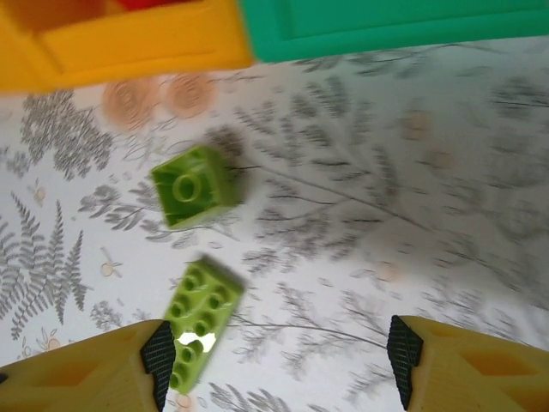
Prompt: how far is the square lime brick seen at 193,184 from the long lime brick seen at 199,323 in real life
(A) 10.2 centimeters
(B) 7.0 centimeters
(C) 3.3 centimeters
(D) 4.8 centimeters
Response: B

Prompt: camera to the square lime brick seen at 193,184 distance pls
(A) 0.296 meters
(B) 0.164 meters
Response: B

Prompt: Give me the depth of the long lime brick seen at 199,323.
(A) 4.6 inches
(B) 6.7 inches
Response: B

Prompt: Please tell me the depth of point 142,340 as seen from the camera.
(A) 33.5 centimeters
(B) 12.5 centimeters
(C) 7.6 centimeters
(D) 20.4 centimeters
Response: C

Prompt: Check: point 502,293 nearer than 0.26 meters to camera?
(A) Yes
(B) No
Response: A

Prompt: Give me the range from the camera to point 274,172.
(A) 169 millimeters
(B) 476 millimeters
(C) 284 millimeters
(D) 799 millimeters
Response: A

